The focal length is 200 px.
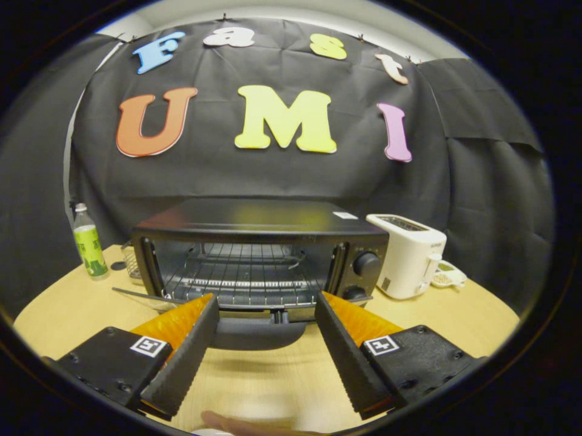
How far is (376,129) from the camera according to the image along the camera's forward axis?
645 mm

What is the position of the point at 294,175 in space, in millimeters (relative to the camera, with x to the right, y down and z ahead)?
(12, -152, 605)

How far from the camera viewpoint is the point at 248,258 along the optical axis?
1.422 ft

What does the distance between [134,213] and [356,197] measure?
0.75 meters

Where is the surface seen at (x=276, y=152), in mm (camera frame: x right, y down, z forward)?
(-40, -235, 587)

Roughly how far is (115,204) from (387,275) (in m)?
0.82

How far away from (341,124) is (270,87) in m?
0.29

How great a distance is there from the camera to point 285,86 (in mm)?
572

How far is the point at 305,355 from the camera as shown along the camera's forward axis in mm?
213

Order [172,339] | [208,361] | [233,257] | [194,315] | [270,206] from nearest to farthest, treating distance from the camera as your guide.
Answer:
[172,339], [194,315], [208,361], [270,206], [233,257]

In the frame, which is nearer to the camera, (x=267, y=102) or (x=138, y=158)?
(x=138, y=158)

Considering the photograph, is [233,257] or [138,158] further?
[138,158]

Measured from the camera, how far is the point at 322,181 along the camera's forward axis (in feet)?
2.06

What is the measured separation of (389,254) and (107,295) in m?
0.61

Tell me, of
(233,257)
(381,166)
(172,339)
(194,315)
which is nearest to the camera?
(172,339)

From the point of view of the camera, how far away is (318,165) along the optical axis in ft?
2.03

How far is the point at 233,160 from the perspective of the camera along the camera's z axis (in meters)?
0.56

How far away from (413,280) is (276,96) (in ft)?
2.38

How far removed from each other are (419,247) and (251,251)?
0.37m

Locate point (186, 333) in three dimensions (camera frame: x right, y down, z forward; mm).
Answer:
(-54, 72, 78)

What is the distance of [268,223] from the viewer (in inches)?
9.21

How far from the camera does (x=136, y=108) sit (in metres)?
0.44

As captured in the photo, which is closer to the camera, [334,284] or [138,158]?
[334,284]
